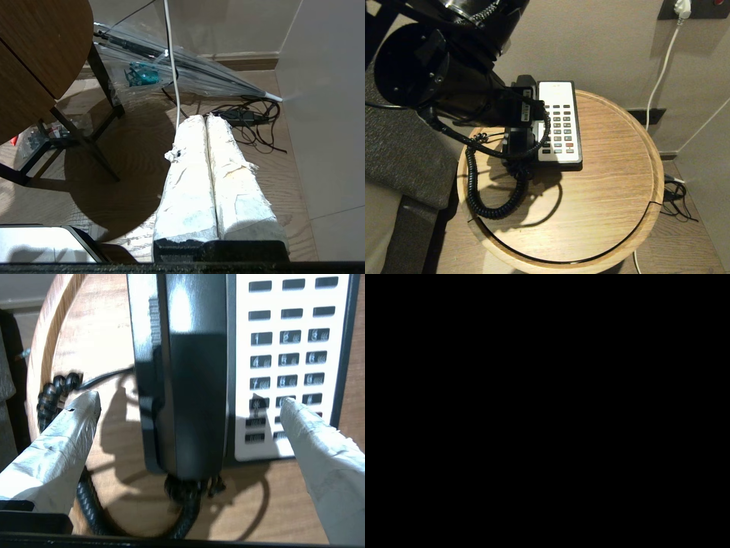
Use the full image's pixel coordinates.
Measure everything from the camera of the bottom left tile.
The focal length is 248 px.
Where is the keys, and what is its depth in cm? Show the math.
Pixel: (288, 359)
Opposite edges: (278, 360), (299, 359)
Size in pixels = sqrt((299 - 278)^2 + (360 - 359)^2) = 21 px
Actual size ≈ 1.4 cm
Depth = focal length * actual size / size in pixels = 248 * 1.4 / 21 = 16.5 cm
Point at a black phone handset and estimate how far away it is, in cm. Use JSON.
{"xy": [189, 388], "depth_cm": 13.3}
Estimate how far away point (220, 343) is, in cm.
12.5
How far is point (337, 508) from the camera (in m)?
0.078
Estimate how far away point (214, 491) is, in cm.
20.8
